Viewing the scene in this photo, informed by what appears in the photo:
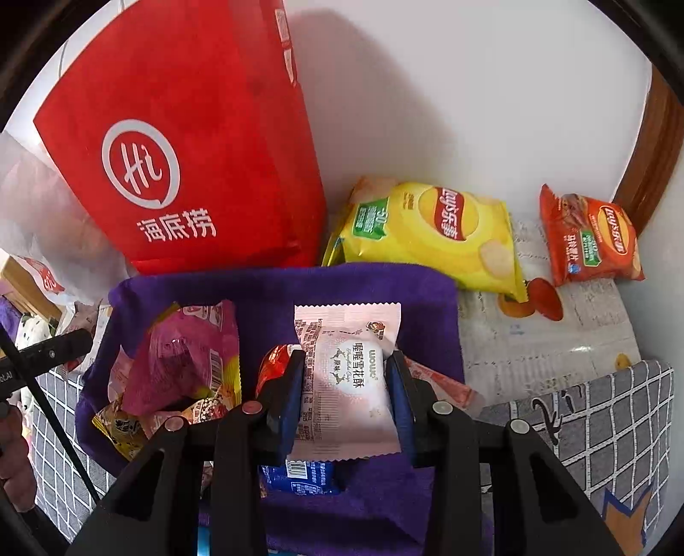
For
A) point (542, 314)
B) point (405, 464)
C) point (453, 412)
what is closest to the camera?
point (453, 412)

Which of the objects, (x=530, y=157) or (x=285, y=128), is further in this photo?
(x=530, y=157)

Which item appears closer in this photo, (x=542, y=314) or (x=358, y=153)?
(x=542, y=314)

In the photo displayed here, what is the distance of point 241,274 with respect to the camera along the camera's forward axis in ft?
0.711

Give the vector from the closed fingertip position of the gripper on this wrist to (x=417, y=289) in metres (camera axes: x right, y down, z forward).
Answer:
(0.051, -0.038, 0.062)

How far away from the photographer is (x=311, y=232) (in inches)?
8.86

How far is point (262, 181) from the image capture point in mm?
149

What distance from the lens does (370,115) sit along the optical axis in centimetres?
21.3

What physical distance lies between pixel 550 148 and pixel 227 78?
329 millimetres

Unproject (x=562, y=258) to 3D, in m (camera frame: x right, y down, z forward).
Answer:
(0.234, -0.035, 0.214)

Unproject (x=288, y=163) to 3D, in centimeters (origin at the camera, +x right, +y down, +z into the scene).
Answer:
(-4.0, -8.7, 16.3)

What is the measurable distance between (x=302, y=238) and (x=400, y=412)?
15.8cm

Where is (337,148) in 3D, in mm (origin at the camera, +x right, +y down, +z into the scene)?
(-11, -146, 243)

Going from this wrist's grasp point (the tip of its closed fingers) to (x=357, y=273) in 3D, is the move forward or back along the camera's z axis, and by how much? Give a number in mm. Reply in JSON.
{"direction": "forward", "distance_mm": 79}

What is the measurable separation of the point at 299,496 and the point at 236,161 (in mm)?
222

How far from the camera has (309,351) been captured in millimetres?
113

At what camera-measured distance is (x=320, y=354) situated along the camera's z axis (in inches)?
4.35

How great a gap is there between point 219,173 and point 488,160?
0.268m

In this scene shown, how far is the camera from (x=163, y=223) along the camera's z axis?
0.182 m

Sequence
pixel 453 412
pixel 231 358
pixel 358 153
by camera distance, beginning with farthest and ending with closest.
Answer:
1. pixel 358 153
2. pixel 231 358
3. pixel 453 412

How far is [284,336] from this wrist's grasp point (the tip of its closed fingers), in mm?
98

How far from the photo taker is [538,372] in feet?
0.564

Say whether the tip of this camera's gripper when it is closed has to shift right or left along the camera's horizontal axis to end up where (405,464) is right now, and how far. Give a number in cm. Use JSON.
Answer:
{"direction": "right", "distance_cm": 3.6}

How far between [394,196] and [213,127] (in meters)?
0.170

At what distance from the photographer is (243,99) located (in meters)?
0.102

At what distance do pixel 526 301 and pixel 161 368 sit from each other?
0.990 feet

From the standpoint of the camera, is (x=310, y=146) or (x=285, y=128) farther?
(x=310, y=146)
